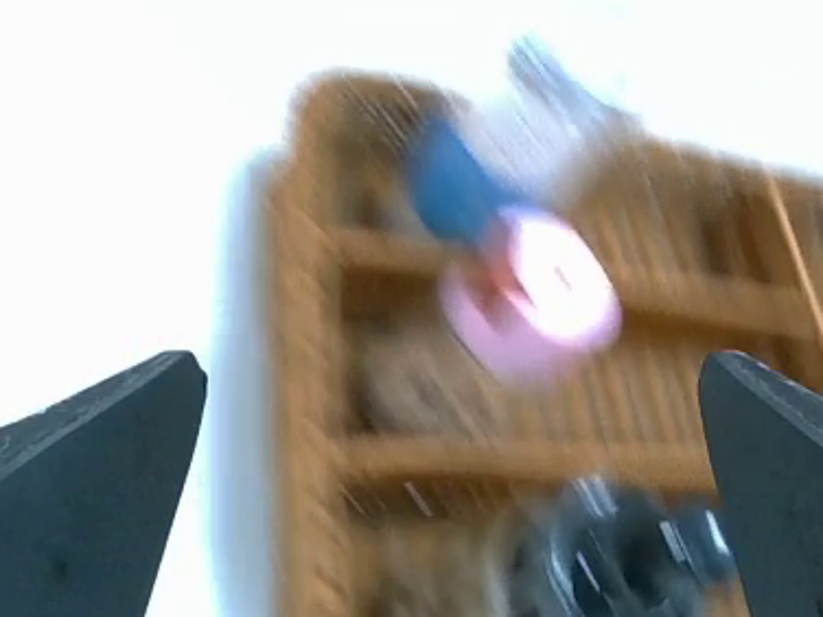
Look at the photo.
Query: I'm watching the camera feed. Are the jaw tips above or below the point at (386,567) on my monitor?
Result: In the photo, the jaw tips are above the point at (386,567).
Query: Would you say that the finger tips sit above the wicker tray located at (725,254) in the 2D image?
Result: No.
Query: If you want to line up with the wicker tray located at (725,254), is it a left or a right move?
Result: The answer is right.
